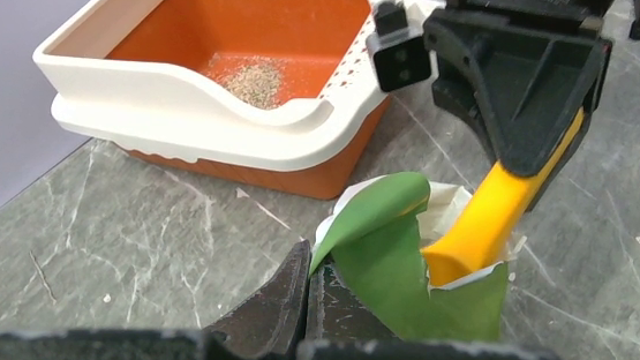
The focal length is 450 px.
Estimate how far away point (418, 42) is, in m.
0.318
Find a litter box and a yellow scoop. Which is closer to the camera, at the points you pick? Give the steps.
Litter box: at (204, 12), depth ≈ 63.4 cm
Yellow scoop: at (474, 245), depth ≈ 21.0 cm
Comparison: 21.0 < 63.4
Answer: yellow scoop
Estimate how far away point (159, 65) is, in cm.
38.9
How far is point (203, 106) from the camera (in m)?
0.390
